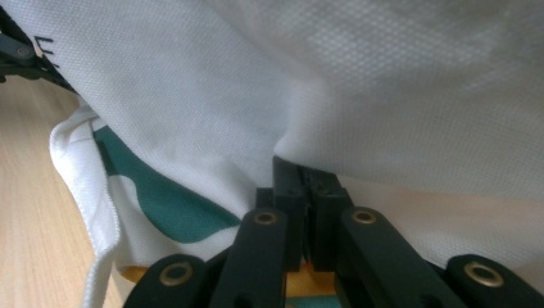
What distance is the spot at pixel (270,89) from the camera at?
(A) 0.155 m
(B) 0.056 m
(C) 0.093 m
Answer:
(C) 0.093 m
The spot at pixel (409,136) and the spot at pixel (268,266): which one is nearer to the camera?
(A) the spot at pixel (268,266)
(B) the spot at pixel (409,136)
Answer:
(A) the spot at pixel (268,266)
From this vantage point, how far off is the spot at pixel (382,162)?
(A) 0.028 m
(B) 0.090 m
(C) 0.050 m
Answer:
(B) 0.090 m
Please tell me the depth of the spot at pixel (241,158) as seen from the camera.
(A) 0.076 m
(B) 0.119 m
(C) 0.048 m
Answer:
(B) 0.119 m
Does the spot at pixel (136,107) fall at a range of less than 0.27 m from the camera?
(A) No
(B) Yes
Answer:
(B) Yes
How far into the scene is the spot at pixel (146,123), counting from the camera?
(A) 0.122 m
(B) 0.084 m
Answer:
(A) 0.122 m
